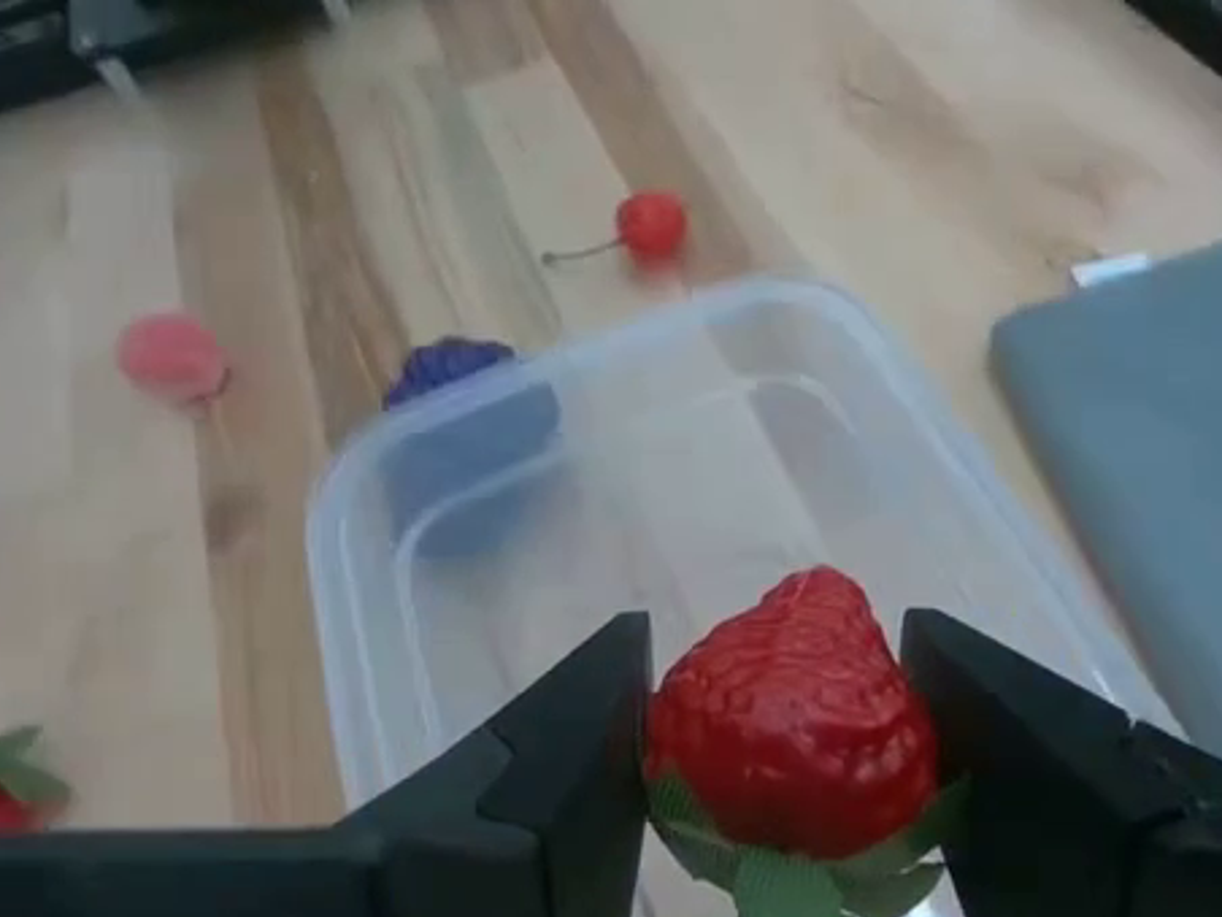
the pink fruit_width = 3 cm
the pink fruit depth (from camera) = 30 cm
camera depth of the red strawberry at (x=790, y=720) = 8 cm
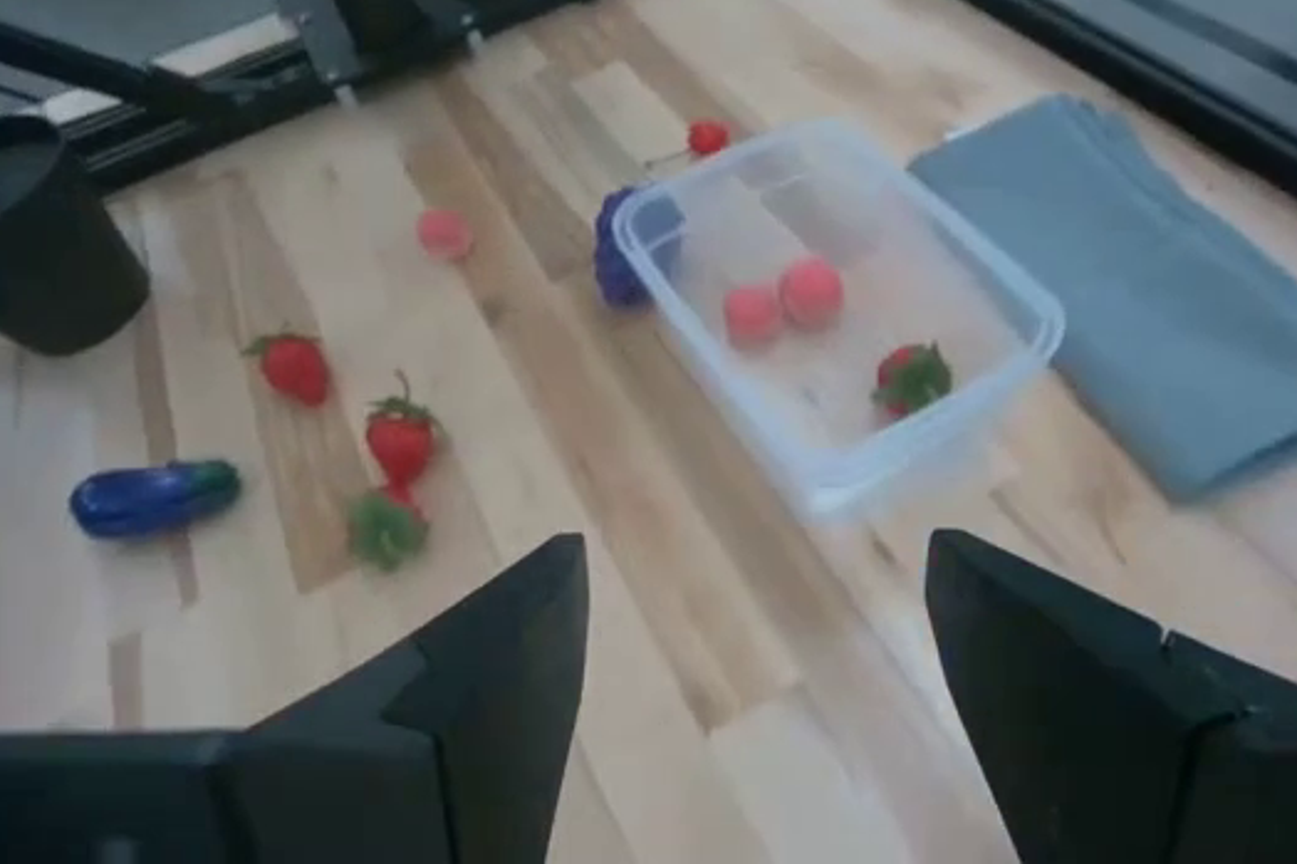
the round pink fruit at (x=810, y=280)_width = 3 cm
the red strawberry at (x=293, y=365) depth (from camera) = 42 cm
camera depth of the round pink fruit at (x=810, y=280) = 40 cm
